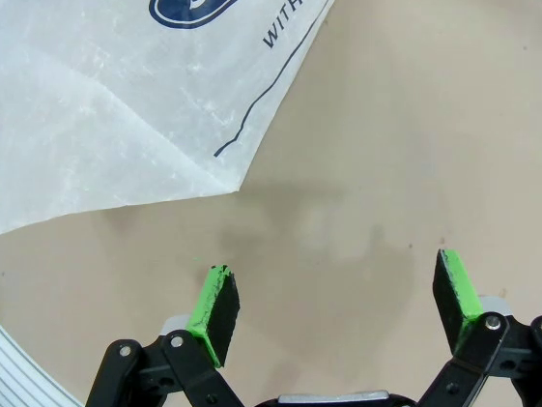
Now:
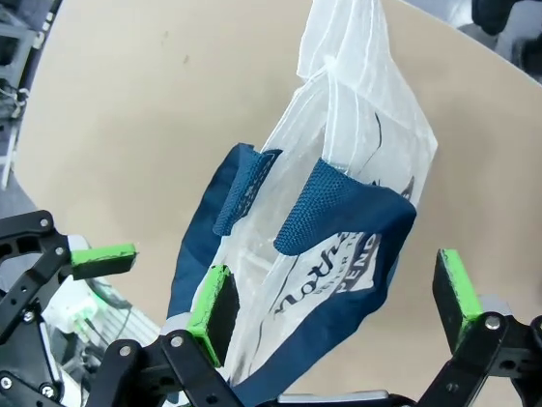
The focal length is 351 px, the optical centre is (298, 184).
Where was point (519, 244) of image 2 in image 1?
[490, 95]
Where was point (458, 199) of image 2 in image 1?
[399, 24]
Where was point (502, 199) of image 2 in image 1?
[456, 34]
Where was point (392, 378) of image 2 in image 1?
[320, 345]
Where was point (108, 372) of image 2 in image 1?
on the gripper
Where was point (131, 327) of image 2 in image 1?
out of view
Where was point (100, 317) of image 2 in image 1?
out of view
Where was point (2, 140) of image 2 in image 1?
out of view
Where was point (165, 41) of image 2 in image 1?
out of view
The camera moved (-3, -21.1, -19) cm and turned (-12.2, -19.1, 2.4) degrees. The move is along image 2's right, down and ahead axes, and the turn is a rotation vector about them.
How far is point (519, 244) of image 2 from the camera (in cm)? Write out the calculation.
Match in image 1: (490, 95)
Lens distortion: too large to triangulate
Depth by eye ≈ 37.0 cm
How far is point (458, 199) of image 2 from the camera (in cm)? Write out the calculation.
Match in image 1: (399, 24)
Lens distortion: too large to triangulate
Depth by eye ≈ 38.5 cm
